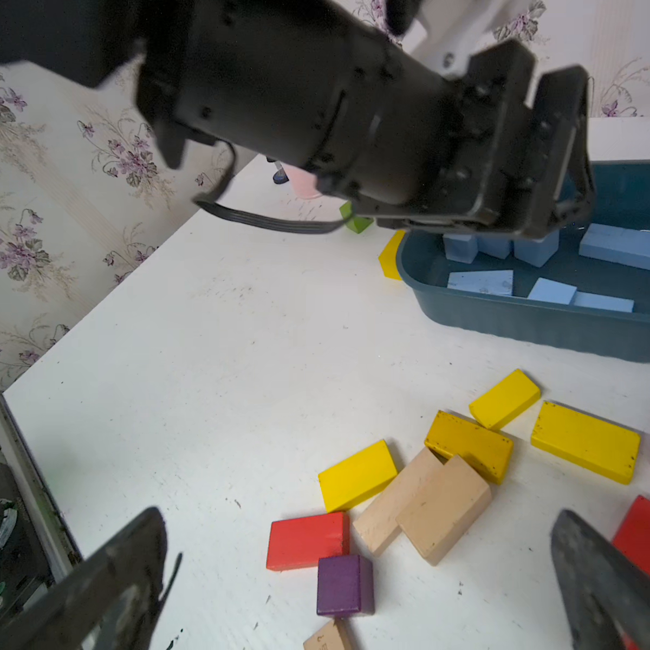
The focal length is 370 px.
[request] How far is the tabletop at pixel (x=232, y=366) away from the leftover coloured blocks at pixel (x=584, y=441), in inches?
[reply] A string stretched from the tabletop to the leftover coloured blocks would measure 13.8 inches.
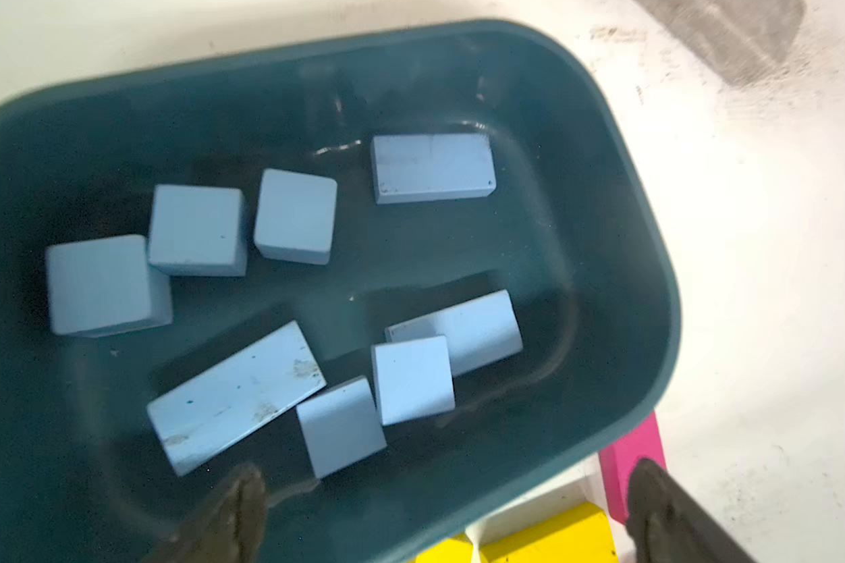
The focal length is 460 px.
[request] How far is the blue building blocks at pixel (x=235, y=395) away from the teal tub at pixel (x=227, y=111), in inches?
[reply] A string stretched from the blue building blocks to the teal tub would measure 4.2 inches.
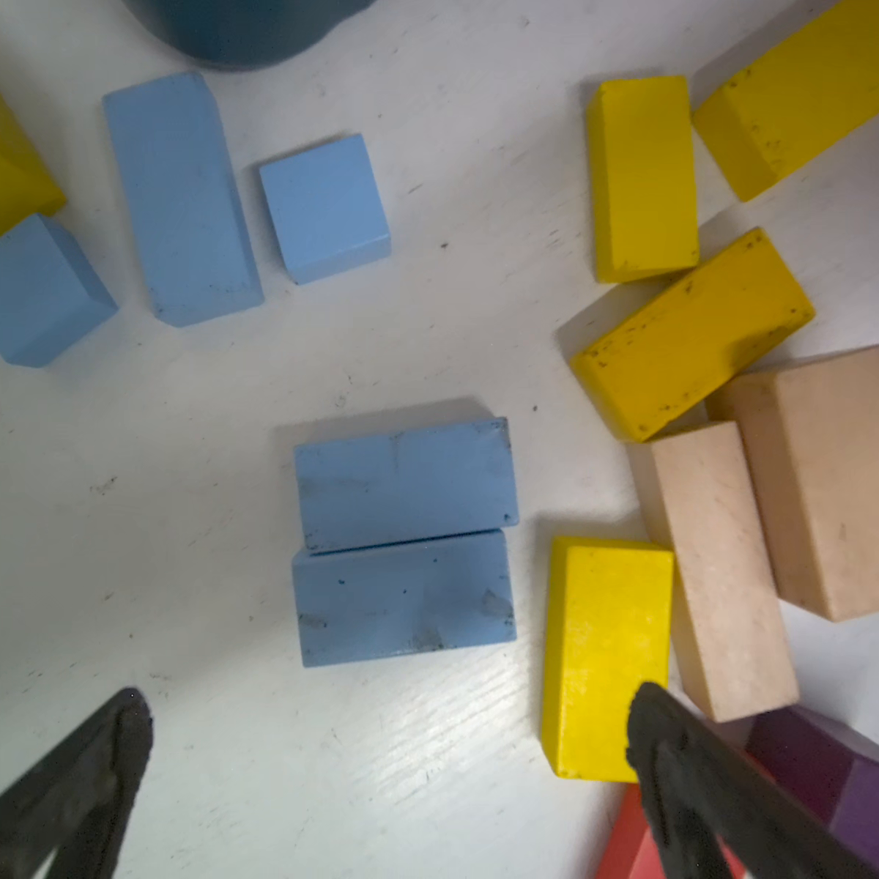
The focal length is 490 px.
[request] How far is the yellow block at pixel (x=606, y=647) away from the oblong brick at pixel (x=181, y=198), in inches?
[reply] A string stretched from the yellow block to the oblong brick would measure 6.5 inches.
